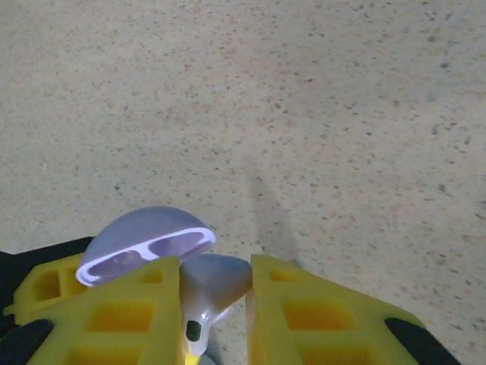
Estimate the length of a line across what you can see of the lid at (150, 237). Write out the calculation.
Actual size ≈ 4.1 cm
Edge pixels: (82, 257), (202, 223)
Size in pixels = √((202 - 82)² + (257 - 223)²) = 125 px
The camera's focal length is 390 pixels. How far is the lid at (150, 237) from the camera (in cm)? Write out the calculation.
Depth = focal length · actual size / size in pixels = 390 · 4.1 / 125 = 12.8 cm
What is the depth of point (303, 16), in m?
0.273
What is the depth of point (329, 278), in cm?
23.3
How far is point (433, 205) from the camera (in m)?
0.209
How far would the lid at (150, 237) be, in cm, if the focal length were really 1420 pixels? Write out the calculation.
Depth = focal length · actual size / size in pixels = 1420 · 4.1 / 125 = 46.6 cm
